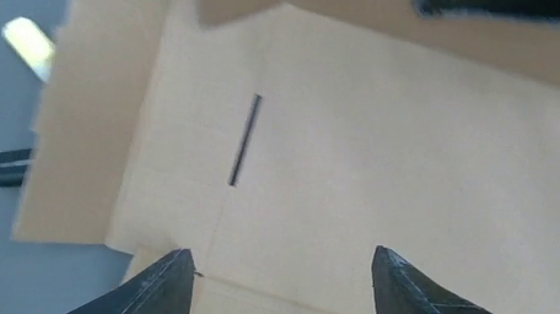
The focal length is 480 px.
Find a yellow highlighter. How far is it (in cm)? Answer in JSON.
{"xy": [21, 32], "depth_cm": 34.3}
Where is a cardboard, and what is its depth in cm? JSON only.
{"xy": [485, 149], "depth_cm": 30.0}
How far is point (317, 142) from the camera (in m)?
0.306
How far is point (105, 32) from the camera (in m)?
0.261
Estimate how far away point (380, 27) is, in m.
0.292
